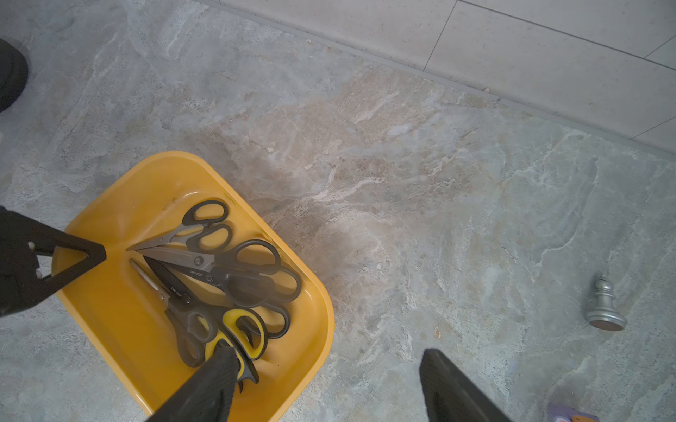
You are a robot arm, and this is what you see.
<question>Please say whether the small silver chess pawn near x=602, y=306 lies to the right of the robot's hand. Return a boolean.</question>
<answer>True</answer>
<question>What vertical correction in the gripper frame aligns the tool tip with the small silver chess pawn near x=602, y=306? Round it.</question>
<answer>You'd move 0.10 m down.</answer>
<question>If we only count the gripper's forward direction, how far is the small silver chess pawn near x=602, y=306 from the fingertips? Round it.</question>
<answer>Something like 0.14 m.</answer>
